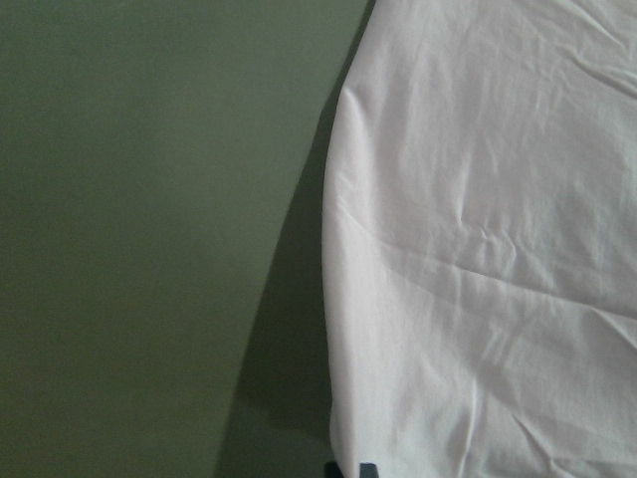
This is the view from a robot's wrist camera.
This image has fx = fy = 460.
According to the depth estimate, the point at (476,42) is 23.6cm from the camera.
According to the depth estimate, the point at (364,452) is 17.6cm from the camera.
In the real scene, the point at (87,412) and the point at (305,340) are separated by 9.6cm, point to point.
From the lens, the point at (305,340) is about 20.8cm away.
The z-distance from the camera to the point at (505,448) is 21.1cm.
